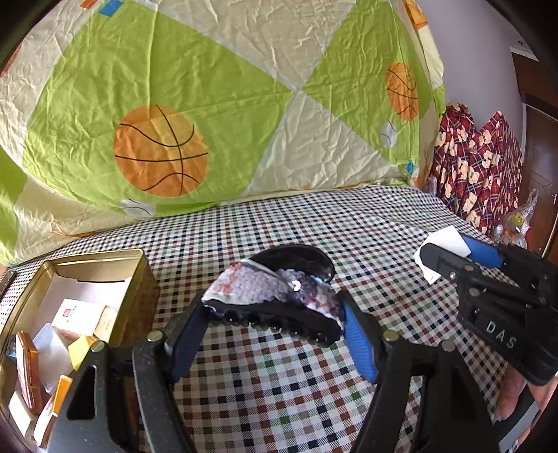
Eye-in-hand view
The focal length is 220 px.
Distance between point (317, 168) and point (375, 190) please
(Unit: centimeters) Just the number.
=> 15.3
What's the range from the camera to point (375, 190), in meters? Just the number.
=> 0.438
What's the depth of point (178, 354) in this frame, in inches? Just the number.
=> 2.6
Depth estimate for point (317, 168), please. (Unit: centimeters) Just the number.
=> 39.8
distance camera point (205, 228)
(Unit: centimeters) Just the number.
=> 32.5
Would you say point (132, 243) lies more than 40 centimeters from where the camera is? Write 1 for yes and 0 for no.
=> 0
